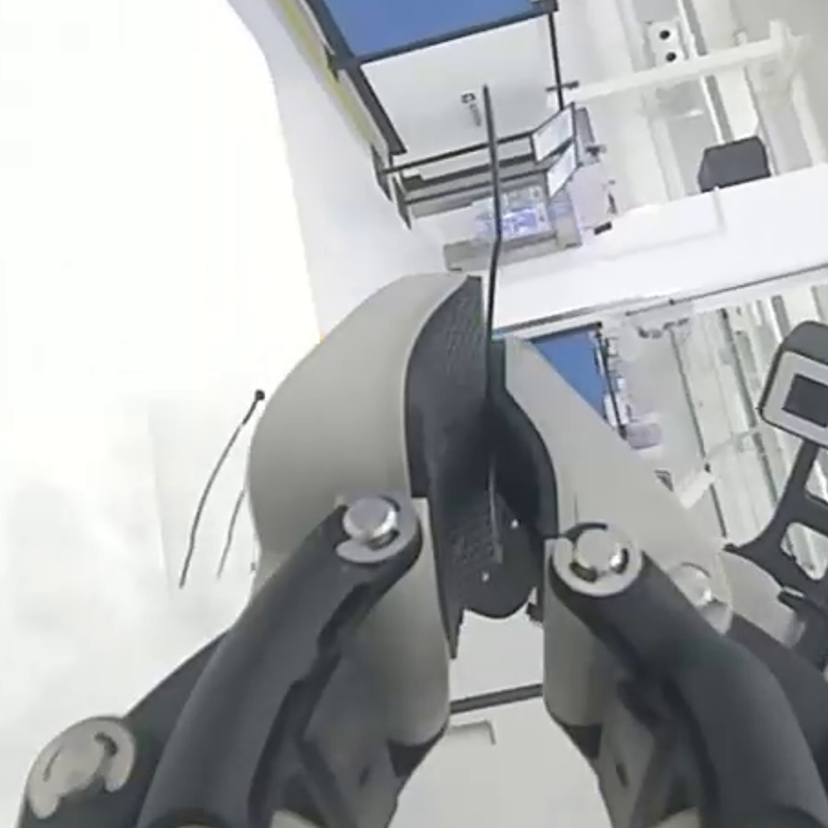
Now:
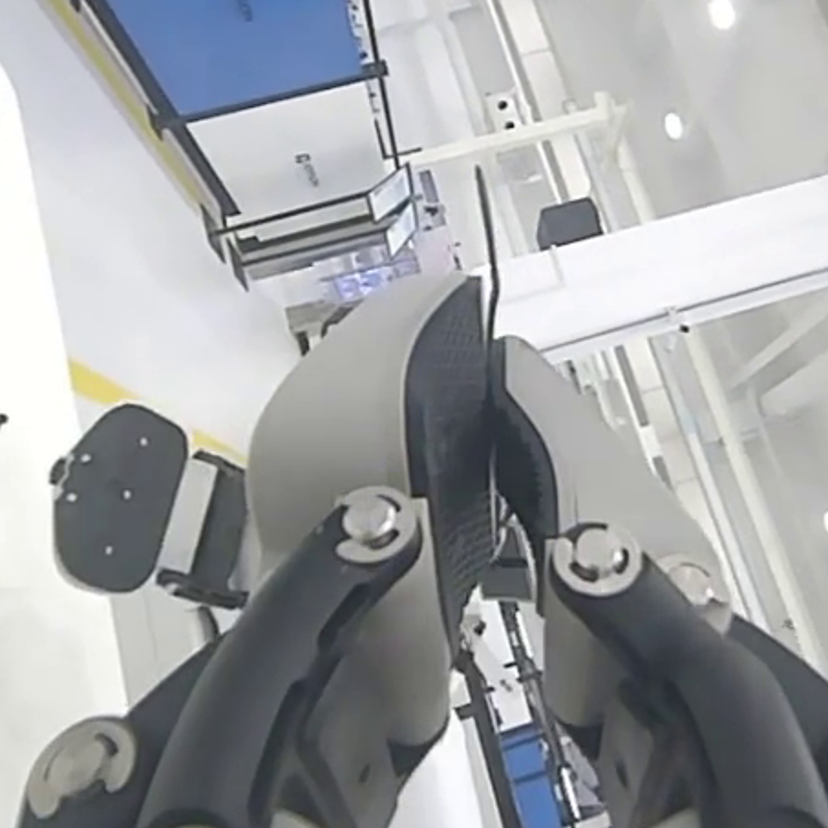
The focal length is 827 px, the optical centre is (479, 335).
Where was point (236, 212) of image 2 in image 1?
[402, 151]
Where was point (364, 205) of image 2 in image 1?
[527, 145]
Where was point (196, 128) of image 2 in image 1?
[370, 69]
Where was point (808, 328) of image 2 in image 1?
out of view
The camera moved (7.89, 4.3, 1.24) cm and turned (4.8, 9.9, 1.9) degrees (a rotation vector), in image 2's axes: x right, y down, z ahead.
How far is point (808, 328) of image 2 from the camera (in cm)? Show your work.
Match in image 1: out of view, so can't triangulate
Estimated depth ~ 432.5 cm
